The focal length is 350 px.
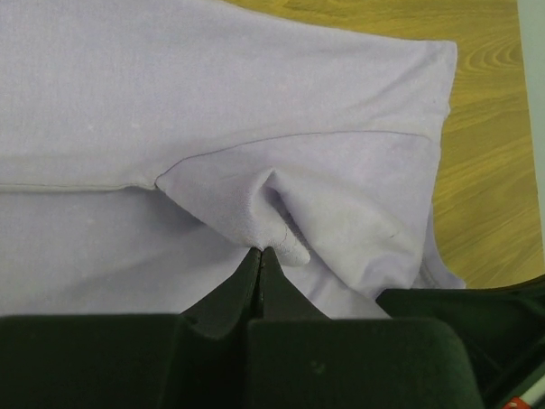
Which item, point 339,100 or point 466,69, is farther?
point 466,69

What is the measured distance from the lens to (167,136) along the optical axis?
0.186 m

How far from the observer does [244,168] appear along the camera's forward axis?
0.663 feet

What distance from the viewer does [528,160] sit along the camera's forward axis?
0.390 metres

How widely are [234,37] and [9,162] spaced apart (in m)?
0.129

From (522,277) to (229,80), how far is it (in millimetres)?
391

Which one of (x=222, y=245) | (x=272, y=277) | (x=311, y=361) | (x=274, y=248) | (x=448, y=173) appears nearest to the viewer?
(x=311, y=361)

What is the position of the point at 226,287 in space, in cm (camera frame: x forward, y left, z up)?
(9.9, 1.3, -2.3)

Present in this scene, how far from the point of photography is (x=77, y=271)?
167mm

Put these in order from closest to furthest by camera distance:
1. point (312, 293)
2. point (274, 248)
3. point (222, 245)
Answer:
point (274, 248), point (222, 245), point (312, 293)

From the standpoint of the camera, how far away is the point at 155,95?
0.183 meters

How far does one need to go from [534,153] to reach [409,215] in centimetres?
23.9

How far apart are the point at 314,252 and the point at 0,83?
187 millimetres

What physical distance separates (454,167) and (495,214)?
8.6cm

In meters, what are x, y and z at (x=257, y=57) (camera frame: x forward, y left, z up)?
(0.210, 0.009, 0.087)

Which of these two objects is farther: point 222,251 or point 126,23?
point 222,251

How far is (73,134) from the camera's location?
0.164 metres

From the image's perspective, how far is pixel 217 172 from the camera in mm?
190

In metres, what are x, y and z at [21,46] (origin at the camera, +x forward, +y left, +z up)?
(0.153, 0.108, 0.068)

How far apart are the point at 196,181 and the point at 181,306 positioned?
70 mm

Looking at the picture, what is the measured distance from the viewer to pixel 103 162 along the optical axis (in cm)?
17.1

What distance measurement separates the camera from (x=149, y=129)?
18.2 cm

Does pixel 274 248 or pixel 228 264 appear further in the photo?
pixel 228 264
